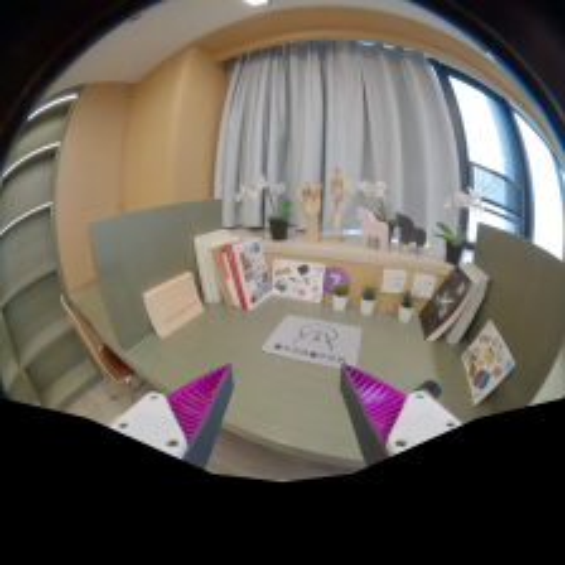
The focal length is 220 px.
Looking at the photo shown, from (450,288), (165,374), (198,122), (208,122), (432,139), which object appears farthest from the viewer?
(208,122)

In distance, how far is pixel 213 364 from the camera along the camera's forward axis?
0.518m

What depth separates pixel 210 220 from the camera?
0.832 m

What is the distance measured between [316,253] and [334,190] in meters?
0.307

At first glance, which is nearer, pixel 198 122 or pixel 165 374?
pixel 165 374

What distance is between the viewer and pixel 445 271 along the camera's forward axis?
0.624 m

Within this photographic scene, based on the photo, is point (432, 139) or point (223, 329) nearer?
point (223, 329)

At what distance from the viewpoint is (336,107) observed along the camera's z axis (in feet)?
2.856

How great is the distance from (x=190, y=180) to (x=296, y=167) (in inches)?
22.89

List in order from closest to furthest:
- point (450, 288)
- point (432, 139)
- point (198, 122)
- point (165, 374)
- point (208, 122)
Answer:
point (165, 374), point (450, 288), point (432, 139), point (198, 122), point (208, 122)

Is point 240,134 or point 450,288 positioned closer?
point 450,288

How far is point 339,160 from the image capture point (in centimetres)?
98.7

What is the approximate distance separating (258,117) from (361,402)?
1301mm

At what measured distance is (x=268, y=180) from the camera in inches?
42.82

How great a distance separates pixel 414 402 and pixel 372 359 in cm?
49.4

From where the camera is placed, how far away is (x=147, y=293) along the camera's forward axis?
1.931 feet

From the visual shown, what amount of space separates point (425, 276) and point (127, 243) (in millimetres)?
955

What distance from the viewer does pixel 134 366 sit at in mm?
491

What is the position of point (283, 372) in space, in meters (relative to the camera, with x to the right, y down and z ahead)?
(0.002, 0.216, 0.500)

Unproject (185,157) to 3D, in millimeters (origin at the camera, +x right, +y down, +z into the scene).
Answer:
(-528, -671, 969)

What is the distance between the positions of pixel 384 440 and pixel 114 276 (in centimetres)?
65.8

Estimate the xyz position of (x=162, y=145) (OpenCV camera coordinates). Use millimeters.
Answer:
(-664, -754, 900)

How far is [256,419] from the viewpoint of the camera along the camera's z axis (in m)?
0.367
